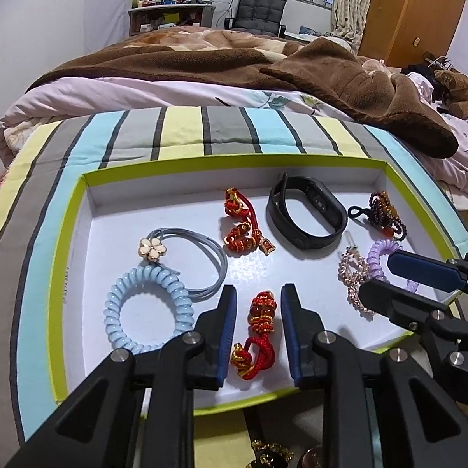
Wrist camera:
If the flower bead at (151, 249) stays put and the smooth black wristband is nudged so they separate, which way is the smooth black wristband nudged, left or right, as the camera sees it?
Right.
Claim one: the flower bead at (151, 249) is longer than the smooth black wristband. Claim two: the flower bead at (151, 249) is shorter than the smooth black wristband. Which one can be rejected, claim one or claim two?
Claim one.
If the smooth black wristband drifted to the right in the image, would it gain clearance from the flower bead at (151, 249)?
Yes.
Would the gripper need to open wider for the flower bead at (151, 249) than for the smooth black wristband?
No.
